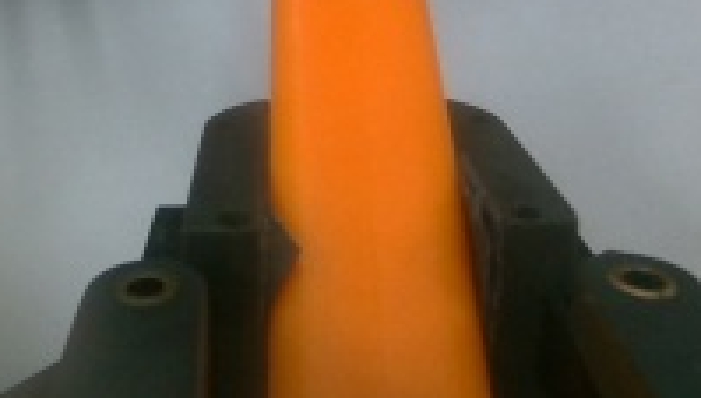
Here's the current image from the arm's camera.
camera-to-pixel x=459, y=86 distance (cm) = 21
pixel x=336, y=223 distance from viewpoint (cm) = 8
depth reading for pixel x=656, y=371 (cm) = 6
